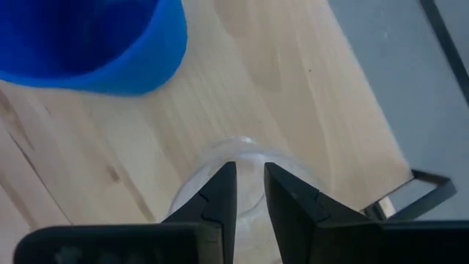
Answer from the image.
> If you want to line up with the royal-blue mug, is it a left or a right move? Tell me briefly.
I'd say left.
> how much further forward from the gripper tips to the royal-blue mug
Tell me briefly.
I'd say 8.4 centimetres.
